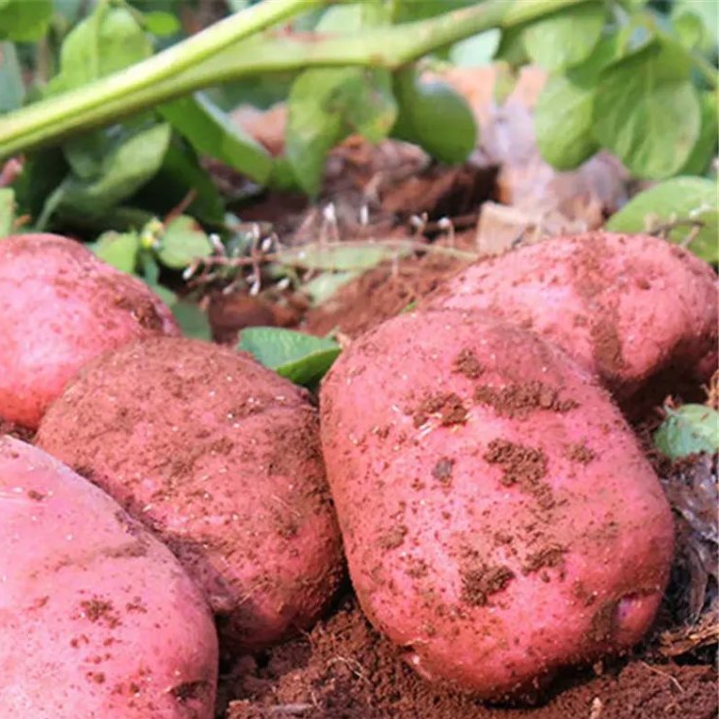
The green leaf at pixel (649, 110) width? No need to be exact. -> 4 cm
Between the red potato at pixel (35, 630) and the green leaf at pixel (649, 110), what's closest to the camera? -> the red potato
